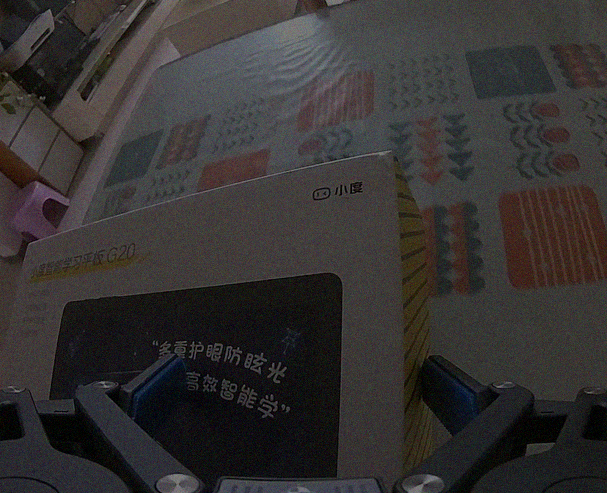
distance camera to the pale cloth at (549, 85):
40.6 cm.
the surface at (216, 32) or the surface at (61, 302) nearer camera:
The surface at (61, 302).
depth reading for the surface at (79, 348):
16.0 cm.
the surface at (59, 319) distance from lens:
17.2 cm.
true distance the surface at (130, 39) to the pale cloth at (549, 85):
311.1 cm.
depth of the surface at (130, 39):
269.8 cm.
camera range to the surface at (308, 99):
54.2 cm.
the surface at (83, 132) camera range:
235.9 cm.
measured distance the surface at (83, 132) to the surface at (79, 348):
267.6 cm.
